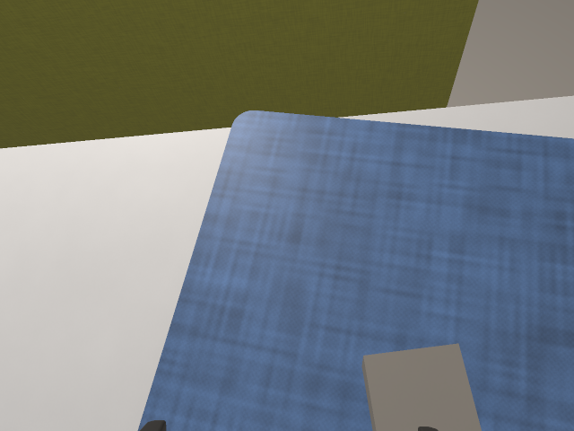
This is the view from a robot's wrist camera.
pixel x=429, y=278 depth value - 22 cm
deeper of the block at x=420, y=390 and pixel x=141, y=76 - pixel x=141, y=76
pixel x=133, y=20 vs pixel x=485, y=214 farther - pixel x=133, y=20
est. distance the block at x=420, y=390 to pixel x=511, y=93 - 130 cm
camera-nearest of pixel x=520, y=242 and pixel x=511, y=93 - pixel x=520, y=242
